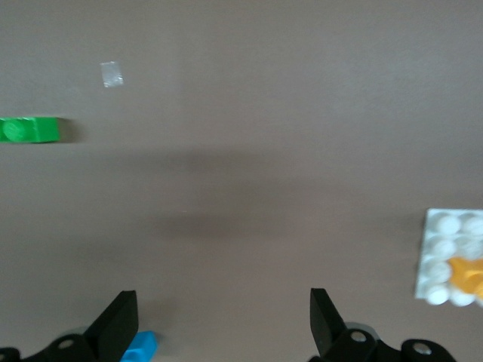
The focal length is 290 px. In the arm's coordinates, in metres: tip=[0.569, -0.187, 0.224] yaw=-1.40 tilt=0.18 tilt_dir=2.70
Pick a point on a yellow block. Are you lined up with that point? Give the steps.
Yellow block: at (468, 276)
Spot straight below the gripper: (254, 190)
Gap right in the picture ≈ 0.265 m
Gap up in the picture ≈ -0.101 m
Picture right, in the arm's axes = (cos(yaw), sin(yaw)) = (cos(-1.40), sin(-1.40)) = (0.170, -0.985)
Picture up, in the arm's axes = (-sin(yaw), cos(yaw)) = (0.985, 0.170)
Move = gap right * picture right + gap up * picture up = 0.265 * (0.170, -0.985) + (-0.101) * (0.985, 0.170) = (-0.054, -0.278) m
Goal = tip + move = (0.569, -0.187) + (-0.054, -0.278) = (0.515, -0.465) m
Length of the move = sqrt((-0.054)^2 + (-0.278)^2) = 0.283 m
Lined up (within 0.02 m)? 0.283 >= 0.02, so no
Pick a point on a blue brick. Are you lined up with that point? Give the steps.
Blue brick: at (139, 348)
Spot straight below the gripper: (254, 190)
Gap right in the picture ≈ -0.164 m
Gap up in the picture ≈ -0.226 m
Picture right, in the arm's axes = (cos(yaw), sin(yaw)) = (cos(-1.40), sin(-1.40)) = (0.170, -0.985)
Picture up, in the arm's axes = (-sin(yaw), cos(yaw)) = (0.985, 0.170)
Move = gap right * picture right + gap up * picture up = -0.164 * (0.170, -0.985) + (-0.226) * (0.985, 0.170) = (-0.250, 0.123) m
Goal = tip + move = (0.569, -0.187) + (-0.250, 0.123) = (0.319, -0.064) m
Length of the move = sqrt((-0.250)^2 + 0.123^2) = 0.279 m
Lined up (within 0.02 m)? 0.279 >= 0.02, so no
